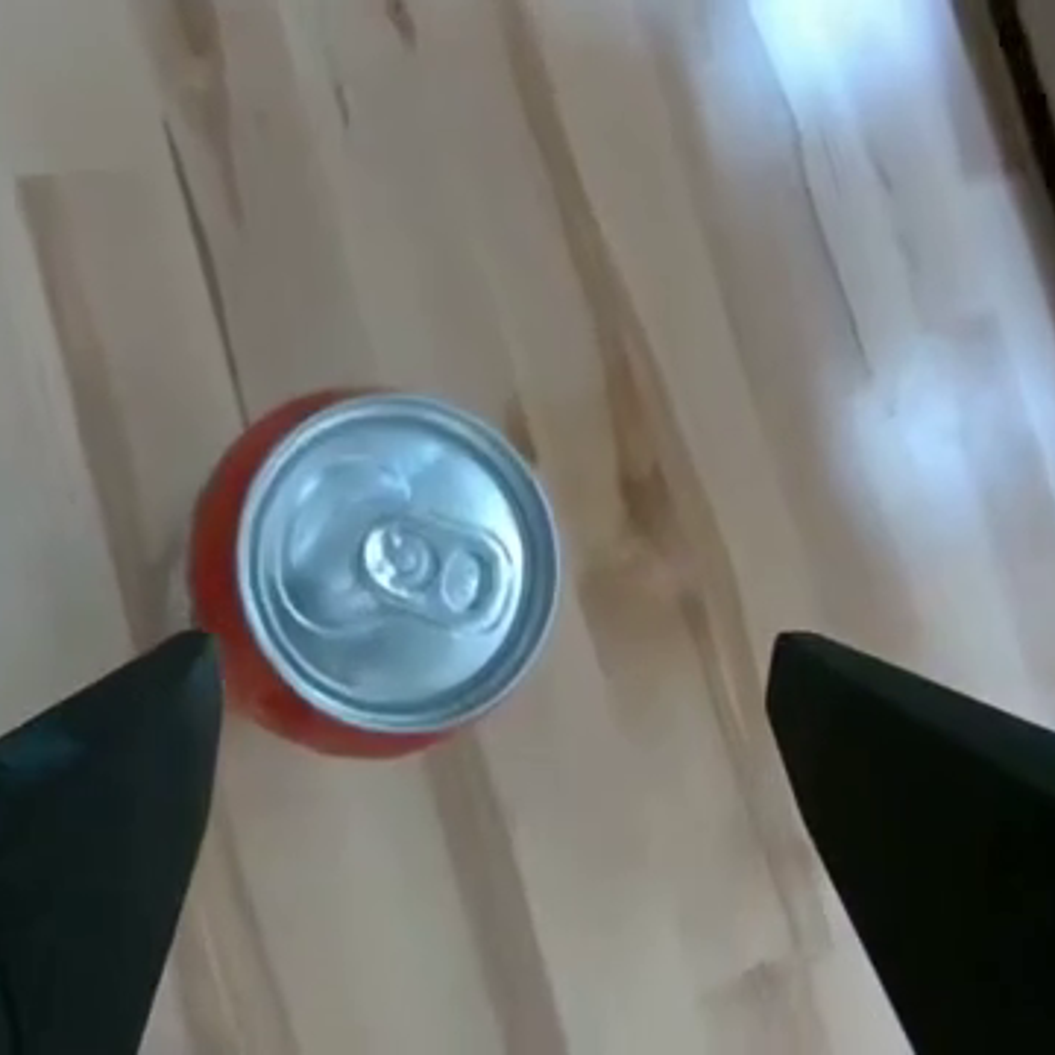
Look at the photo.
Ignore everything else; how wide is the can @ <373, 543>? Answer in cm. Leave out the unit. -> 6.0
